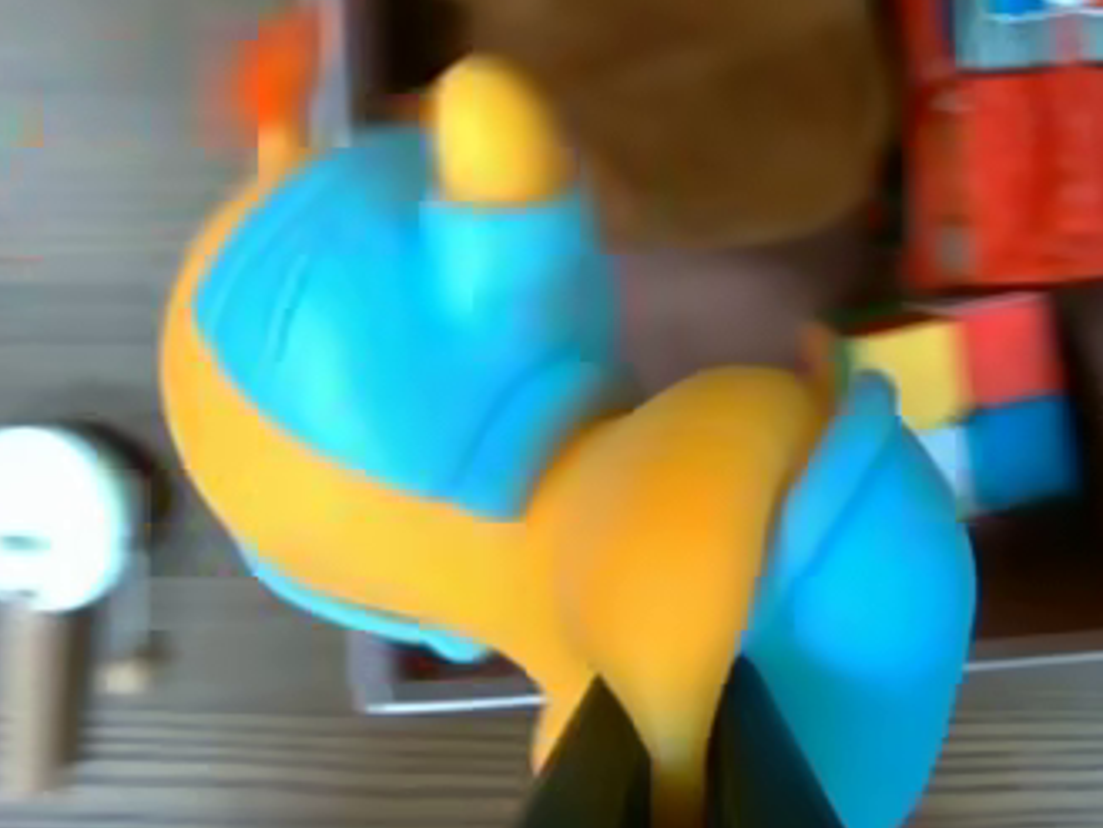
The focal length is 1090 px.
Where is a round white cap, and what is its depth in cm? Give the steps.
Pixel: (35, 494)
Opposite edges: (36, 427), (36, 608)
Size in the image = 608 - 427 = 181 px
Real size ≈ 4.8 cm
Depth = focal length * real size / size in the image = 1090 * 4.8 / 181 = 28.9 cm
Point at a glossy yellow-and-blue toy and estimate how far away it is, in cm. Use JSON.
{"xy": [474, 507], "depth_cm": 10.3}
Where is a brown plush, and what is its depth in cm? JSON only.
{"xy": [675, 1], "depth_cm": 22.1}
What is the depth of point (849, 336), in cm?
26.6
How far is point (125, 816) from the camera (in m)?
0.305
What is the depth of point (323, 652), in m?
0.305
